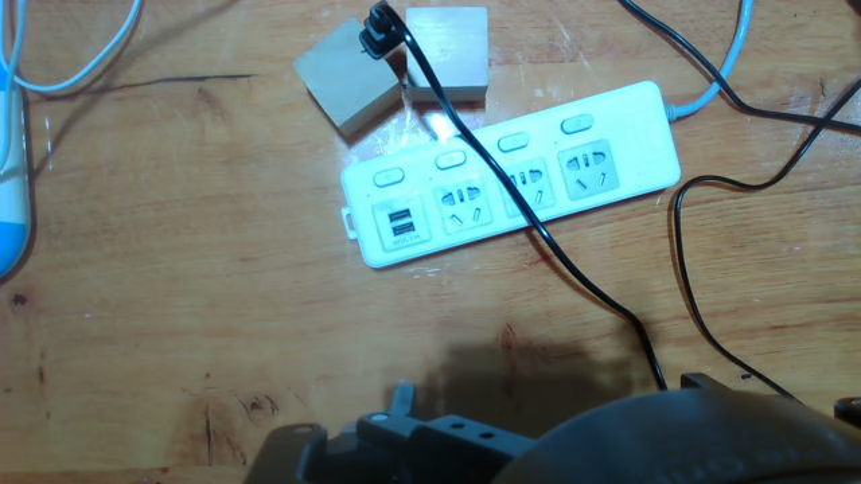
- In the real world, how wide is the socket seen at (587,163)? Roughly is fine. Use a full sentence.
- The socket seen at (587,163) has a width of 3 cm.
